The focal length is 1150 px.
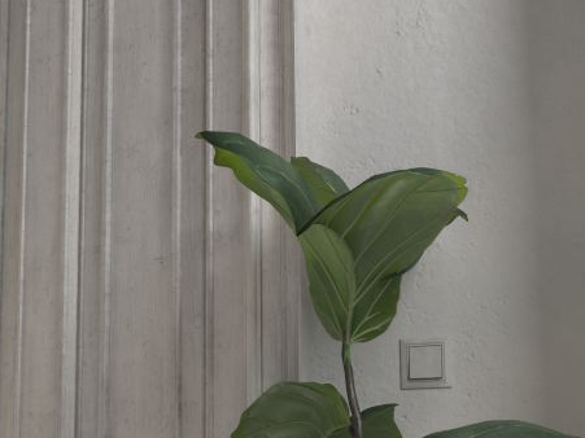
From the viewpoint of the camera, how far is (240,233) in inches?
76.1

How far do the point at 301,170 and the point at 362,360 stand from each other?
321mm

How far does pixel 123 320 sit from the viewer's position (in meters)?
2.10

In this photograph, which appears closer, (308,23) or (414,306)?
(414,306)

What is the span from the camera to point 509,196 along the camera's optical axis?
5.94 feet

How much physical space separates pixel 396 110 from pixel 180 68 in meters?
0.44

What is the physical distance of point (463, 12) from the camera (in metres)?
1.90

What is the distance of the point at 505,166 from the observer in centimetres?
182

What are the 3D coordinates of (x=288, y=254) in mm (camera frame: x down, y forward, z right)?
(58, 1853, -6)

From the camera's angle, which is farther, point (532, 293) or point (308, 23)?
point (308, 23)

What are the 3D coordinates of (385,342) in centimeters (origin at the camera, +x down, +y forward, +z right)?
(20, 181, 15)

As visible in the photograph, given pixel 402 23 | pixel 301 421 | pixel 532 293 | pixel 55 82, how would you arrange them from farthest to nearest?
pixel 55 82 > pixel 402 23 > pixel 532 293 > pixel 301 421

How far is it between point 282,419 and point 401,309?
0.31 m

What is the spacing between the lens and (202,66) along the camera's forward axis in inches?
81.8

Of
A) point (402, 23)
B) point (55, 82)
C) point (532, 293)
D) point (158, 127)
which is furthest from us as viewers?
point (55, 82)

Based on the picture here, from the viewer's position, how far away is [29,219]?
228 centimetres

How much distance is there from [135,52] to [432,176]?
113cm

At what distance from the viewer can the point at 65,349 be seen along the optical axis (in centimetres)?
216

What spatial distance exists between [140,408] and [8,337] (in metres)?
0.40

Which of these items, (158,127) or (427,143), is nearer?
(427,143)

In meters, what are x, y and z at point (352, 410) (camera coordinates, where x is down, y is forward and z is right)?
(0.24, 1.42, 0.07)

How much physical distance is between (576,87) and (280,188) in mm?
869

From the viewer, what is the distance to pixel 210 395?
190 centimetres
